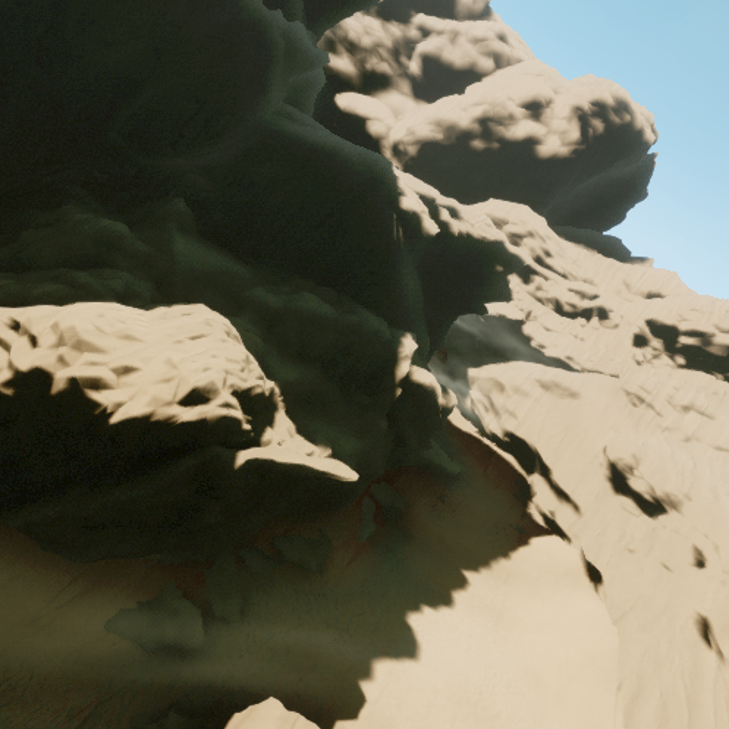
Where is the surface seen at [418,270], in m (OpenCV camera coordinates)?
(4.50, -7.96, 40.23)

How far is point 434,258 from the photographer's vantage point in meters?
41.2

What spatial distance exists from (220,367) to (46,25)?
55.6 ft

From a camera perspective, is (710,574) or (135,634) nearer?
(135,634)

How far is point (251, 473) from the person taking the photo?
16.7m

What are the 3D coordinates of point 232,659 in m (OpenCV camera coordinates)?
(-5.52, 12.23, 19.16)

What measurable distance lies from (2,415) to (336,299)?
2070 cm

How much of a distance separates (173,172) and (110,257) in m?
9.17

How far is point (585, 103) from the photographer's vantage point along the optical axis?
81.1 metres

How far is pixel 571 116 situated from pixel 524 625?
8036cm

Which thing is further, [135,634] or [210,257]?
[210,257]

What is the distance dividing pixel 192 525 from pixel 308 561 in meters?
11.5

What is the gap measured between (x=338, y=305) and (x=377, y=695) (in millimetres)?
21121

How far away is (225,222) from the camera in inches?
1094

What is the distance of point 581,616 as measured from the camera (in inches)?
1227

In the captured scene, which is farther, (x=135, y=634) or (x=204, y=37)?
(x=204, y=37)

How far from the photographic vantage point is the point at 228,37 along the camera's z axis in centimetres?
2347

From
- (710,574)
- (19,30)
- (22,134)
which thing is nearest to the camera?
(19,30)

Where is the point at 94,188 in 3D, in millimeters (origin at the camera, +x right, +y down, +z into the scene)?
(-15822, -10270, 26623)

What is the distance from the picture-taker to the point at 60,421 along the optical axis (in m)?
13.2

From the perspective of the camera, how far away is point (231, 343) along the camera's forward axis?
18.2 metres

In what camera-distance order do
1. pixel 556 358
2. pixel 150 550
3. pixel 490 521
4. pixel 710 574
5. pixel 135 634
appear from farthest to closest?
pixel 556 358 > pixel 490 521 > pixel 710 574 > pixel 135 634 > pixel 150 550

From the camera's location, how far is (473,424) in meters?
53.2
